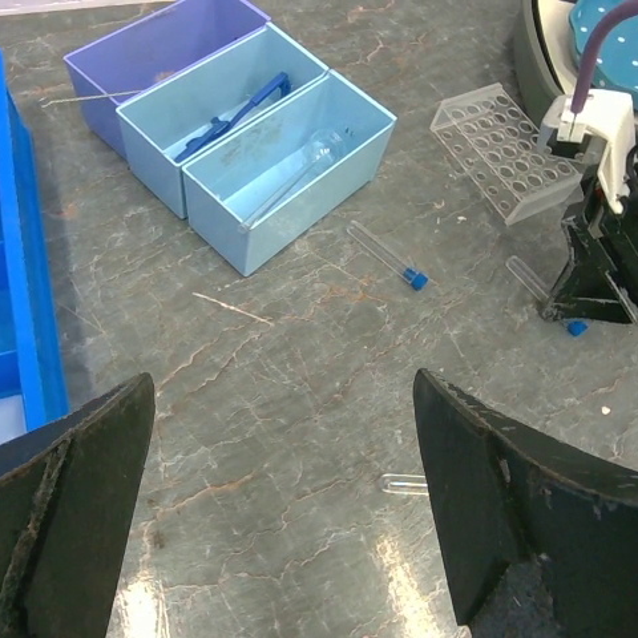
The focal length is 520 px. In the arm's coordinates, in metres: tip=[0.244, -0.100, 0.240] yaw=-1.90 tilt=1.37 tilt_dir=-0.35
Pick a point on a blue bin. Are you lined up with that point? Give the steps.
Blue bin: pixel (235, 176)
Going straight down, the gripper lands at: (252, 507)
Gap right in the image ≈ -0.025 m
Gap up in the image ≈ 0.261 m
Image right, in the arm's axes = (cos(yaw), sin(yaw)) = (cos(-1.90), sin(-1.90)) = (-0.323, -0.946)
Image up, in the arm's axes = (-sin(yaw), cos(yaw)) = (0.946, -0.323)
Move = gap right × image right + gap up × image up = -0.025 × (-0.323, -0.946) + 0.261 × (0.946, -0.323) = (0.255, -0.061) m
Target = tip + move = (0.244, -0.100) + (0.255, -0.061) = (0.499, -0.161) m
Distance to move = √(0.255² + (-0.061)²) = 0.262 m
Lined up (within 0.02 m)? 0.262 ≥ 0.02, so no
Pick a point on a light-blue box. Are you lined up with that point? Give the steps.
Light-blue box: pixel (173, 112)
Going straight down, the gripper lands at: (252, 507)
Gap right in the image ≈ -0.081 m
Gap up in the image ≈ 0.314 m
Image right, in the arm's axes = (cos(yaw), sin(yaw)) = (cos(-1.90), sin(-1.90)) = (-0.323, -0.946)
Image up, in the arm's axes = (-sin(yaw), cos(yaw)) = (0.946, -0.323)
Move = gap right × image right + gap up × image up = -0.081 × (-0.323, -0.946) + 0.314 × (0.946, -0.323) = (0.323, -0.025) m
Target = tip + move = (0.244, -0.100) + (0.323, -0.025) = (0.567, -0.125) m
Distance to move = √(0.323² + (-0.025)²) = 0.324 m
Lined up (within 0.02 m)? 0.324 ≥ 0.02, so no
